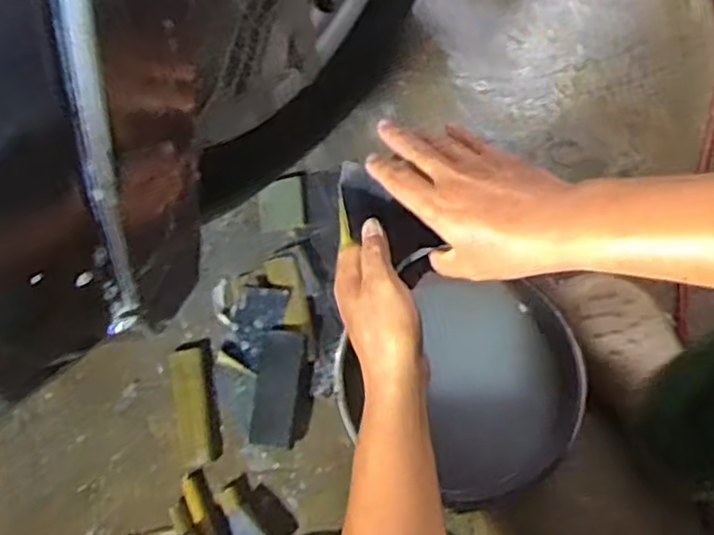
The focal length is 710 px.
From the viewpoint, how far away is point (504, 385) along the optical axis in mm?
692

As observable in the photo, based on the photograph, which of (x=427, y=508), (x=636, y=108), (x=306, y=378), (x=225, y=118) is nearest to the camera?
(x=427, y=508)

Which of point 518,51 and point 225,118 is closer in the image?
point 225,118

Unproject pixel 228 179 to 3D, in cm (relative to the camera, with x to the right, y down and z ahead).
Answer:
(-17.7, -12.1, 97.3)

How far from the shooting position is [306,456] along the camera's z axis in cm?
90.4

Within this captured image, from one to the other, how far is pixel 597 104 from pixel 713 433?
511 mm

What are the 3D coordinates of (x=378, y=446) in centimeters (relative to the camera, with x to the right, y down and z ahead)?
(1.5, 12.6, 49.9)

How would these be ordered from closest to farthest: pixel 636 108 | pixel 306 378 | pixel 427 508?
1. pixel 427 508
2. pixel 306 378
3. pixel 636 108

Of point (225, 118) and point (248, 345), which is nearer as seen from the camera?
point (225, 118)

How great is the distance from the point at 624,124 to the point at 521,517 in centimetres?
55.2

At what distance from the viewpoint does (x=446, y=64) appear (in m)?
1.043

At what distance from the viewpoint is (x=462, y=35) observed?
1059 mm

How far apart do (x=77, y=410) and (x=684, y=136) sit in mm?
898

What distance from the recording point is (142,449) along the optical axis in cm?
93.1

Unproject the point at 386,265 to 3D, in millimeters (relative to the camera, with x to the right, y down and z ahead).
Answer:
(22, -2, 534)

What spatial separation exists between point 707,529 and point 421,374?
1.701 feet

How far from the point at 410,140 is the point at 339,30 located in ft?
1.360

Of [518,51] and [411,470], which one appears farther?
[518,51]

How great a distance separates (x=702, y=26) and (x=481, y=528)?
77.7 cm

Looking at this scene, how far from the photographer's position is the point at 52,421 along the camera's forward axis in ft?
2.999

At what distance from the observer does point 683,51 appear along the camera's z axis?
102.8 centimetres

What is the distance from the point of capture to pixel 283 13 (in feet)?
2.516

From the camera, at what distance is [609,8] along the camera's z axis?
1069 millimetres
